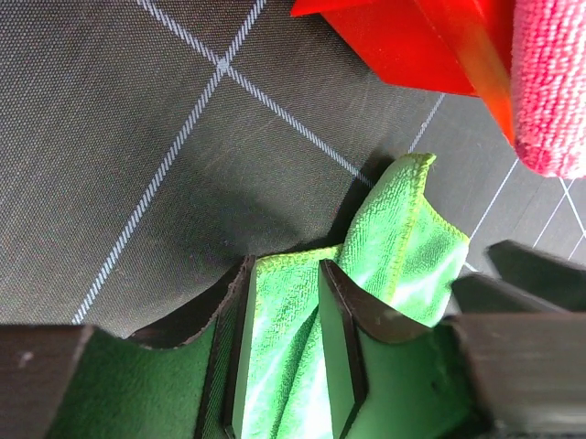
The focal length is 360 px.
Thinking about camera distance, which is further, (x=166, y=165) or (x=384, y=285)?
(x=384, y=285)

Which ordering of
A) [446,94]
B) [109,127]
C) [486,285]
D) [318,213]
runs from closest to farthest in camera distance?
[109,127], [486,285], [318,213], [446,94]

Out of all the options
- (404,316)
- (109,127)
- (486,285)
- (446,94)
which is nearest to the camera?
(404,316)

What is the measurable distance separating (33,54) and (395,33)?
0.10 meters

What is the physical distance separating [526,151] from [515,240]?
26.8cm

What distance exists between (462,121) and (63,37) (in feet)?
0.62

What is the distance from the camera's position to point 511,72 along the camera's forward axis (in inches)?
2.54

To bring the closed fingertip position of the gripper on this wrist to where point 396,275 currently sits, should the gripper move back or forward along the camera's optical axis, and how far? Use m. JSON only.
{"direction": "forward", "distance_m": 0.025}

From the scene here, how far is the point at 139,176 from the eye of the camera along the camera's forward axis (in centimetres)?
11.7

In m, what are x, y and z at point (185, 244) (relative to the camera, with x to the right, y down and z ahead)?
(-0.041, 0.009, 0.134)

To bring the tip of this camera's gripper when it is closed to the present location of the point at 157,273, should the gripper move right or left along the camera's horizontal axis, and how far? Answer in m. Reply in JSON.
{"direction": "left", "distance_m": 0.047}

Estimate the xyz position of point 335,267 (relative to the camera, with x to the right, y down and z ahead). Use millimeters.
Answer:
(15, 16, 126)

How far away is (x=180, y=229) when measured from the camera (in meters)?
0.13

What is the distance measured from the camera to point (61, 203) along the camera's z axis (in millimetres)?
107

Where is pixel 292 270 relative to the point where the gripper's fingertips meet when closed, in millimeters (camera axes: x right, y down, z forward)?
(3, 4, 13)

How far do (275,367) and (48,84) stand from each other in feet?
0.48

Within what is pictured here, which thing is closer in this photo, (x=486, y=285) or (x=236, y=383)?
(x=236, y=383)

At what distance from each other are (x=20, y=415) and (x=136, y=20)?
0.11 metres

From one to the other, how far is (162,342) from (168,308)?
106 millimetres

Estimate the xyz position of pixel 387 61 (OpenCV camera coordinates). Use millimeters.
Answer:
(34, -58, 130)

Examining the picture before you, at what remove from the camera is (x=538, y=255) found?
16.5 cm

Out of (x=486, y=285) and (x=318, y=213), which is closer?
(x=486, y=285)

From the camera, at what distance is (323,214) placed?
0.17m

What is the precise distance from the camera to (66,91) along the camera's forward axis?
99 millimetres

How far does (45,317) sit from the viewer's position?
116mm

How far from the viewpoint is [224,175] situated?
0.438ft

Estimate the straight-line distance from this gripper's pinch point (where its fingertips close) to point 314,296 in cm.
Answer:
3.2
